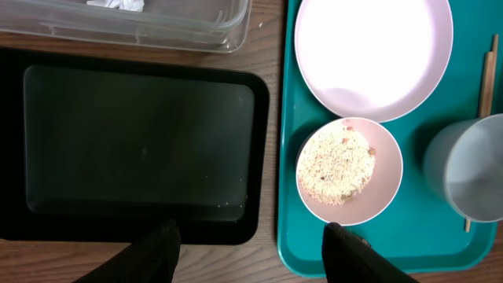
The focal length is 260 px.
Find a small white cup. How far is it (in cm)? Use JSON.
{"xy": [464, 157], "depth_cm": 32.1}
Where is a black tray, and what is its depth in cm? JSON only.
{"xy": [135, 136], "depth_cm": 28.8}
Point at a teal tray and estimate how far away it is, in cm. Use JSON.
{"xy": [416, 235], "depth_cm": 34.9}
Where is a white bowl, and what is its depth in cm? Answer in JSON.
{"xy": [351, 213], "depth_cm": 29.8}
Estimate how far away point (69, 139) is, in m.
0.280
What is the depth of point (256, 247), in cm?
32.7
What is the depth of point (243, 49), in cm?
29.1
